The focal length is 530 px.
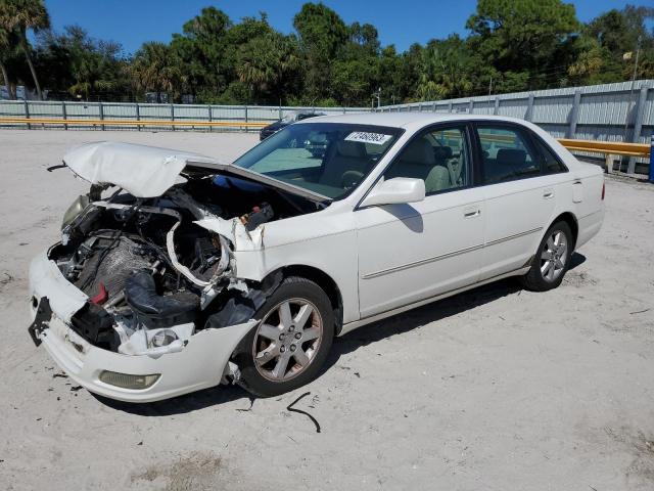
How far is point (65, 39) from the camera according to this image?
48969 millimetres

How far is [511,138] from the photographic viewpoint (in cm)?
488

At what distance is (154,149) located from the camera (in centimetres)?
356

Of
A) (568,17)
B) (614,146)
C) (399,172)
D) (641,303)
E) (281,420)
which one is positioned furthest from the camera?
(568,17)

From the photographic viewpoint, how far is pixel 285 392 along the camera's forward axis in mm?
3361

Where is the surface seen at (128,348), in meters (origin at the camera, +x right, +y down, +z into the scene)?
(-1.03, 0.53, 2.78)

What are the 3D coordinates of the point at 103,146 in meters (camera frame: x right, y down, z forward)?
(-1.52, -0.67, 3.63)

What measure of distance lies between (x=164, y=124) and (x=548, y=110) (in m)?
23.4

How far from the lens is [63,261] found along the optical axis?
3.73 metres

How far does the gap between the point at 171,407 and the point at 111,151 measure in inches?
66.6

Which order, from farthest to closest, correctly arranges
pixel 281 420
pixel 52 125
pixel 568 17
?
pixel 568 17 → pixel 52 125 → pixel 281 420

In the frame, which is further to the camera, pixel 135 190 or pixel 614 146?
pixel 614 146

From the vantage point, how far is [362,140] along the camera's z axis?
4.08 meters

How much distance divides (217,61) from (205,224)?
180 ft

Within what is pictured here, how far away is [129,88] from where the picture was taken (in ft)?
165

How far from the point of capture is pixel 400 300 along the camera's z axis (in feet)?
12.7

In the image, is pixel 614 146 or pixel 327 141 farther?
pixel 614 146

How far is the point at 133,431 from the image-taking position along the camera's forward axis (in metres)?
3.01

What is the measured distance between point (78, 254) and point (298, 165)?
1.86m

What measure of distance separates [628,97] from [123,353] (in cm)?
1558

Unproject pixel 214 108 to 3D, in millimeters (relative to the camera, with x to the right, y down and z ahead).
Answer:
(-7493, -9053, 35469)

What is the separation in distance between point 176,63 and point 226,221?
47958 mm

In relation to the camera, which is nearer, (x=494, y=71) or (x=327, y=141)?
(x=327, y=141)
